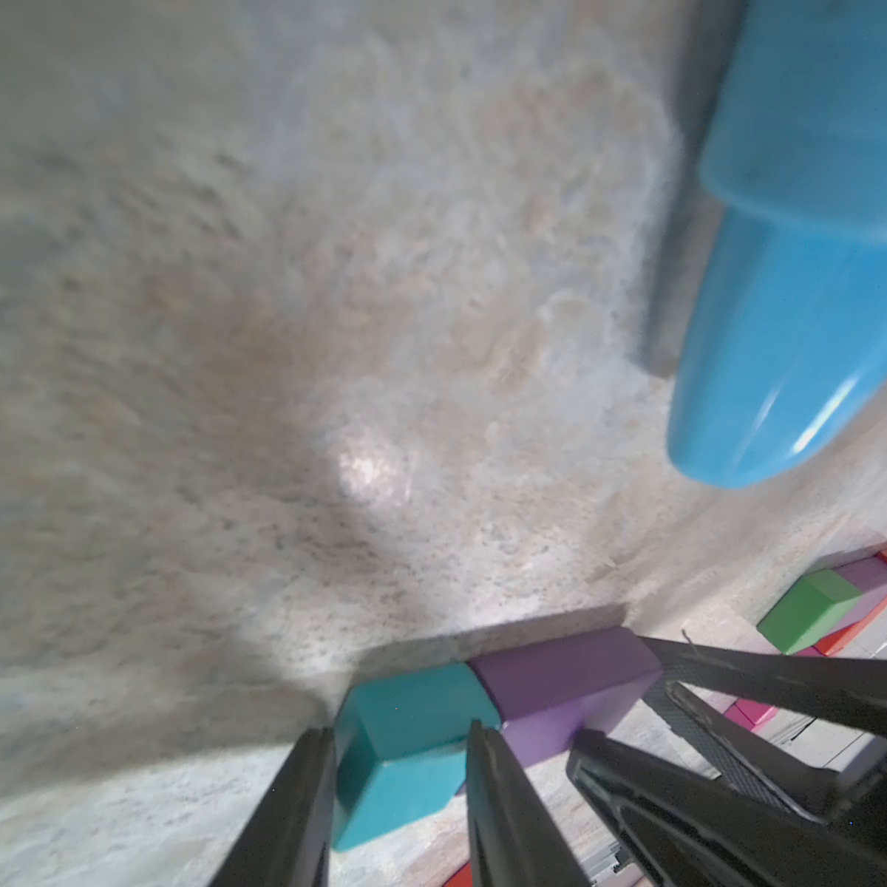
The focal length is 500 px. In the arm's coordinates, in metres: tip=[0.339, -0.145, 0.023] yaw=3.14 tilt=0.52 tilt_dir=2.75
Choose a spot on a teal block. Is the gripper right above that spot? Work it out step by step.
Teal block: pixel (403, 722)
Going straight down, the gripper lands at: (406, 745)
Gap right in the picture ~ 0.000 m
Gap up in the picture ~ 0.007 m
Picture right, in the arm's axes = (cos(yaw), sin(yaw)) = (cos(3.14), sin(3.14)) = (-1.000, 0.002)
Picture up, in the arm's axes = (-sin(yaw), cos(yaw)) = (-0.002, -1.000)
Move = gap right * picture right + gap up * picture up = 0.000 * (-1.000, 0.002) + 0.007 * (-0.002, -1.000) = (0.000, -0.007) m
New position = tip + move = (0.339, -0.145) + (0.000, -0.007) = (0.339, -0.152) m
Length of the move = sqrt(0.000**2 + (-0.007)**2) = 0.007 m
Lined up (within 0.02 m)? 0.007 < 0.02, so yes
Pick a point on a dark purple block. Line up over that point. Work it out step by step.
Dark purple block: pixel (871, 574)
Going straight down, the gripper lands at: (406, 745)
Gap right in the picture ~ 0.244 m
Gap up in the picture ~ -0.084 m, after correcting for the viewing angle (in raw pixels, the point is above the landing spot)
Picture right, in the arm's axes = (cos(yaw), sin(yaw)) = (cos(3.14), sin(3.14)) = (-1.000, 0.002)
Picture up, in the arm's axes = (-sin(yaw), cos(yaw)) = (-0.002, -1.000)
Move = gap right * picture right + gap up * picture up = 0.244 * (-1.000, 0.002) + (-0.084) * (-0.002, -1.000) = (-0.244, 0.084) m
New position = tip + move = (0.339, -0.145) + (-0.244, 0.084) = (0.095, -0.061) m
Length of the move = sqrt((-0.244)**2 + 0.084**2) = 0.258 m
Lined up to begin with (within 0.02 m)? 0.258 >= 0.02, so no
